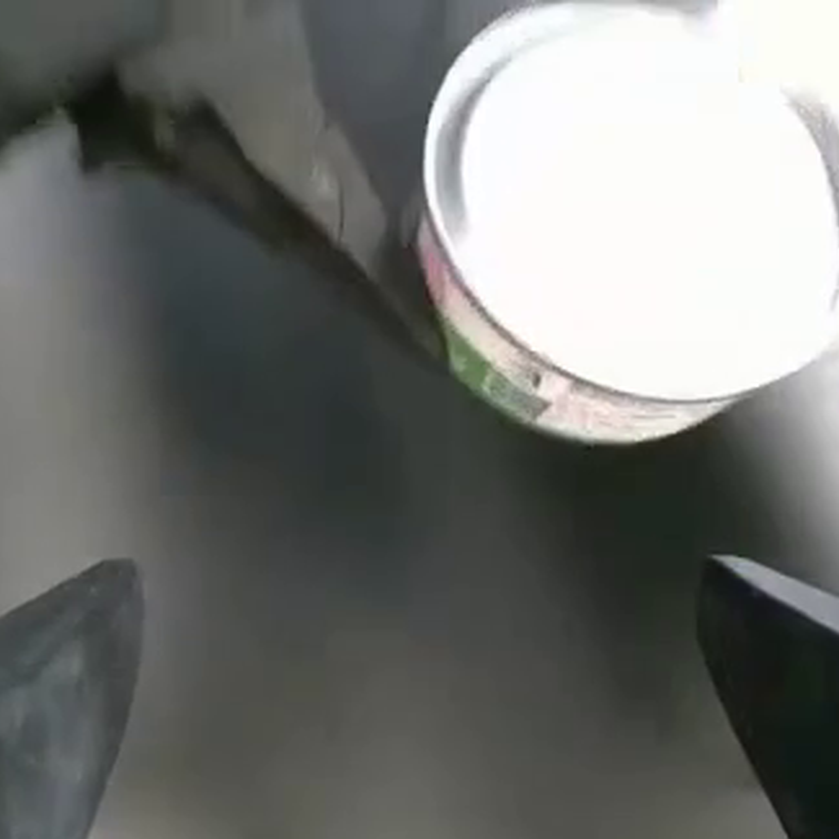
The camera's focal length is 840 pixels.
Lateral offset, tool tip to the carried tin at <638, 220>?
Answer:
right 0.040 m
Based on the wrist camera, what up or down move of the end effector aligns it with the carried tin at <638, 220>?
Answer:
up 0.043 m
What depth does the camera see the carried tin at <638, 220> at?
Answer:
0.157 m
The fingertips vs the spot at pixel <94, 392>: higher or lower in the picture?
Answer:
lower
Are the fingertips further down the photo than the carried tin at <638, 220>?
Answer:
yes
